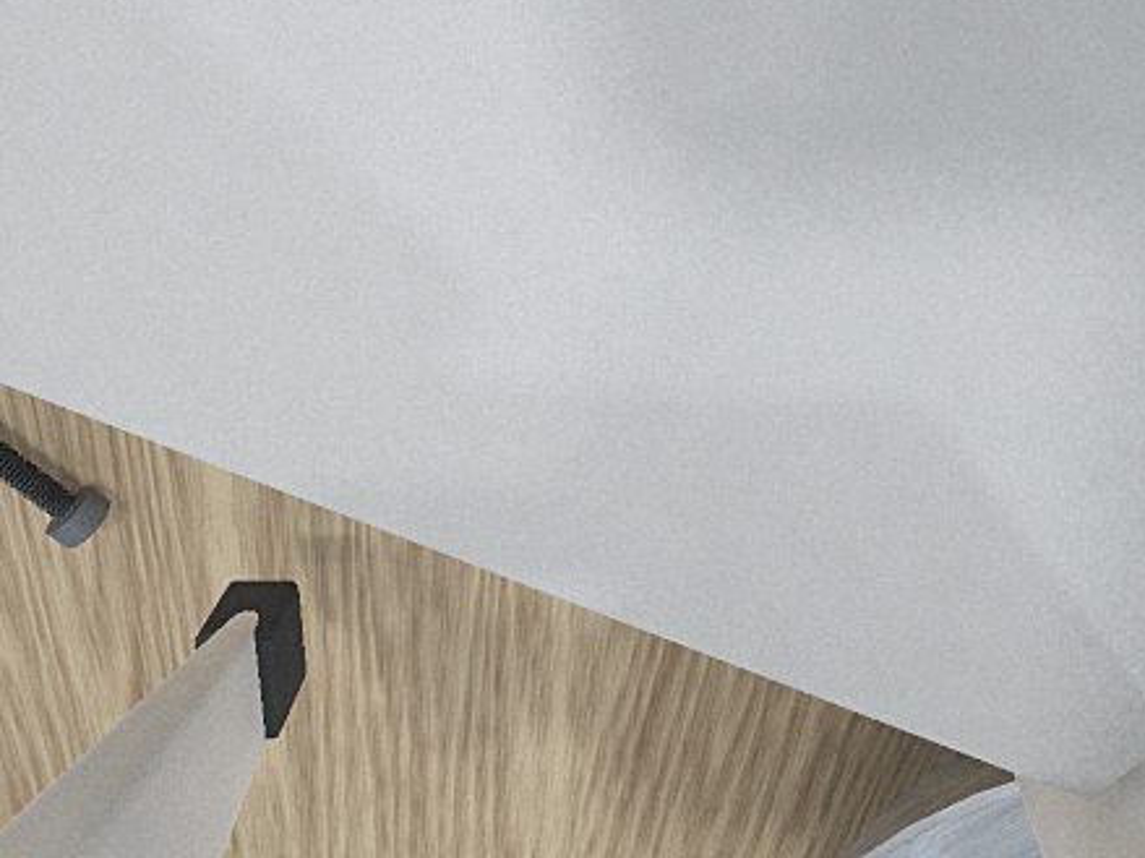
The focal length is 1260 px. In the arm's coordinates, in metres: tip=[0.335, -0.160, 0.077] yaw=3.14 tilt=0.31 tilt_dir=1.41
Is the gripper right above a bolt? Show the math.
Bolt: pixel (56, 499)
Where the gripper would land: (642, 540)
Gap right in the picture ≈ -0.090 m
Gap up in the picture ≈ 0.011 m
Picture right, in the arm's axes = (cos(yaw), sin(yaw)) = (cos(3.14), sin(3.14)) = (-1.000, 0.002)
Picture up, in the arm's axes = (-sin(yaw), cos(yaw)) = (-0.002, -1.000)
Move = gap right · picture right + gap up · picture up = -0.090 · (-1.000, 0.002) + 0.011 · (-0.002, -1.000) = (0.090, -0.011) m
Target = tip + move = (0.335, -0.160) + (0.090, -0.011) = (0.425, -0.171) m
Distance to move = √(0.090² + (-0.011)²) = 0.091 m
Lined up (within 0.02 m)? 0.091 ≥ 0.02, so no
